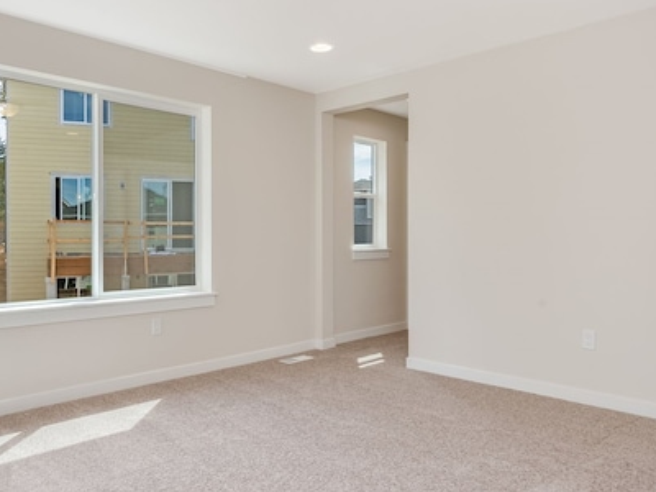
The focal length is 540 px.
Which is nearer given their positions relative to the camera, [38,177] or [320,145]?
[38,177]

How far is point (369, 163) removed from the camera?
20.8ft

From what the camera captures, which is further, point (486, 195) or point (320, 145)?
point (320, 145)

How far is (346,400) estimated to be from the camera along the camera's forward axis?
148 inches

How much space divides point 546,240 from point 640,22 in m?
1.46

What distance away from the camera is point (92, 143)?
3.79 meters

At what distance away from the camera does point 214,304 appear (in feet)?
14.7

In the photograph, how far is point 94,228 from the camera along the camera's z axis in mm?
3803

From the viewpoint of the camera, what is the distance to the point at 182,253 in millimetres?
4465

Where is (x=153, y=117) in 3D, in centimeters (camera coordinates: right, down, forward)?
(-142, -104, 424)

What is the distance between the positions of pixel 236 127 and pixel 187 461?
2922 mm

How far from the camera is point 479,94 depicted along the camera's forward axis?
14.1ft

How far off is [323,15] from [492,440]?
8.85 feet

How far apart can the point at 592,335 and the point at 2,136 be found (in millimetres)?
4104

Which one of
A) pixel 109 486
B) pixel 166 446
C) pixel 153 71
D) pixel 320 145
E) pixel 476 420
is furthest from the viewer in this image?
pixel 320 145

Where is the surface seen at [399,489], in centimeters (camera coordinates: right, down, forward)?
(30, 108, 246)

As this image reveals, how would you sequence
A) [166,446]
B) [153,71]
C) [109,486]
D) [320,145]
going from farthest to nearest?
[320,145]
[153,71]
[166,446]
[109,486]

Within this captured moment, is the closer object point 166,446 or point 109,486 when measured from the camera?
point 109,486

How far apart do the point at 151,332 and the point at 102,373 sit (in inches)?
18.8

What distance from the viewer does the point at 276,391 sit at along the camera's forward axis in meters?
3.94

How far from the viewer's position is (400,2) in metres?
3.31

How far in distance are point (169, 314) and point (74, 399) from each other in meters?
0.94

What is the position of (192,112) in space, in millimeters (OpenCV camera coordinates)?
(-1151, -1126, 4472)
